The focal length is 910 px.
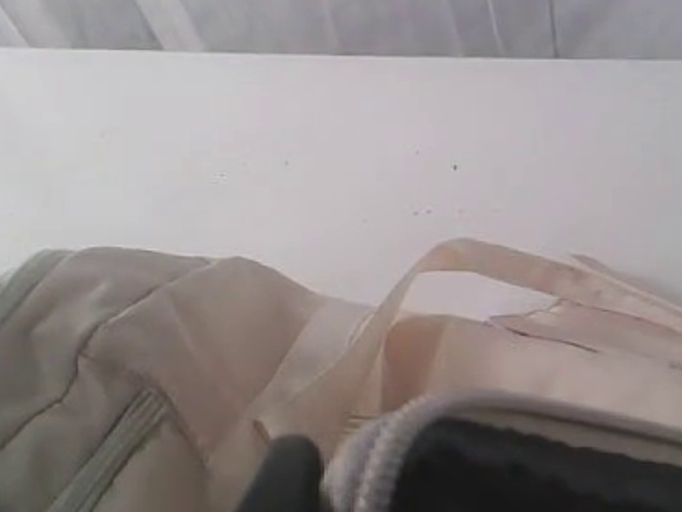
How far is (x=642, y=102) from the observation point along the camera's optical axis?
628 mm

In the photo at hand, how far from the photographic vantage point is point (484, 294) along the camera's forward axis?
538 mm

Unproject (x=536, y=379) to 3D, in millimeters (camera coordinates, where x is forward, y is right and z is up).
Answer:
(482, 103, -65)

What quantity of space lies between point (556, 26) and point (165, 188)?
34.0 cm

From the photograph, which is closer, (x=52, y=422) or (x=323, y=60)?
(x=52, y=422)

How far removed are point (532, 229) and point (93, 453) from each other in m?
0.298

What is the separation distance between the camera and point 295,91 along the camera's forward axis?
751 millimetres

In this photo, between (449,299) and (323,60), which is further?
(323,60)

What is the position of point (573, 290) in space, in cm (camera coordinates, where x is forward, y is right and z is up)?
(51.7, 13.1, -1.9)

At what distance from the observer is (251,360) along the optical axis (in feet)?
1.594

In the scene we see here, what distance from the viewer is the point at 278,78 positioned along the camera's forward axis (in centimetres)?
77.3

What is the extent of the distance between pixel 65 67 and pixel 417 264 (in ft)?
1.630

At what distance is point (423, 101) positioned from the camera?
69.6cm

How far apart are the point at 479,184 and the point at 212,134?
0.240 metres

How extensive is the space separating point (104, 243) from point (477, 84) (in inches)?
11.97

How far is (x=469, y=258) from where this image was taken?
1.841ft

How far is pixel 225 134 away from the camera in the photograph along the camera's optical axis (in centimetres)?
73.6

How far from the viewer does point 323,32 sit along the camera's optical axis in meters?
0.853

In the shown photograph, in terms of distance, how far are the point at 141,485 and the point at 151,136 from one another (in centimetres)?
40.2

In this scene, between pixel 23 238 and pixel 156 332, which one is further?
pixel 23 238

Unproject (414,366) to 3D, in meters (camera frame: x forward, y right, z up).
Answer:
(0.503, 0.040, -0.061)
